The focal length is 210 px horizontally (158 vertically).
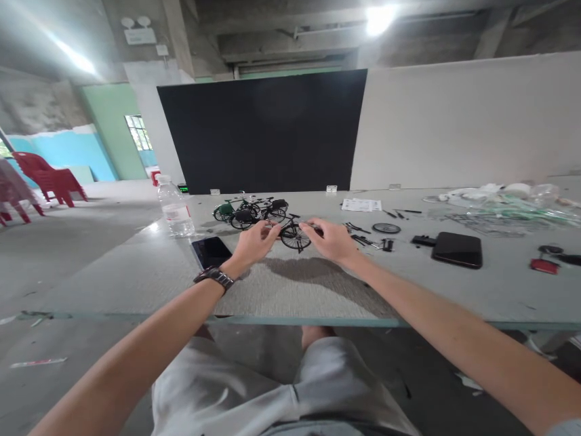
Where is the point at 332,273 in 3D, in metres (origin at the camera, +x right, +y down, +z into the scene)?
(0.079, 0.142, 0.425)

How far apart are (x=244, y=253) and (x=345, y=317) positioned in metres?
0.20

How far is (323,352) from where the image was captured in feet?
1.77

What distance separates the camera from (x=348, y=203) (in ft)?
2.81

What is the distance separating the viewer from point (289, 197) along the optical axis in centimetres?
92.8

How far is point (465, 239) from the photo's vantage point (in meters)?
0.55

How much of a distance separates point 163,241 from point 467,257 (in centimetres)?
70.8

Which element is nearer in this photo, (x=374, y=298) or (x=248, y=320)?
(x=248, y=320)

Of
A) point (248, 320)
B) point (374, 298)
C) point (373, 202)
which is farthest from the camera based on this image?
point (373, 202)

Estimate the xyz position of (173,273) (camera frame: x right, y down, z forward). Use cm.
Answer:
(-24.3, 15.2, 40.8)

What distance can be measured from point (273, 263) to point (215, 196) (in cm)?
70.5

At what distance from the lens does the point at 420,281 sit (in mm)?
411

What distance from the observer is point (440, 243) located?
54.0 cm

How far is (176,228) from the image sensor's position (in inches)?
21.13

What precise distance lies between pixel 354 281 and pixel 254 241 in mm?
204

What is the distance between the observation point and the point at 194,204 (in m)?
0.86

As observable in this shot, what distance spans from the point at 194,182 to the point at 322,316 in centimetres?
94.3

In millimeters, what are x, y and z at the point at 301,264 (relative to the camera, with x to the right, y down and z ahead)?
(20, 129, 447)

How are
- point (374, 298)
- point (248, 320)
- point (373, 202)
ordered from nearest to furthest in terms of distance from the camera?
point (248, 320), point (374, 298), point (373, 202)

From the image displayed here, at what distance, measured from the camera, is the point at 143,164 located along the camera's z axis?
5.19 metres

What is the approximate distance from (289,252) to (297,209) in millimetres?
312
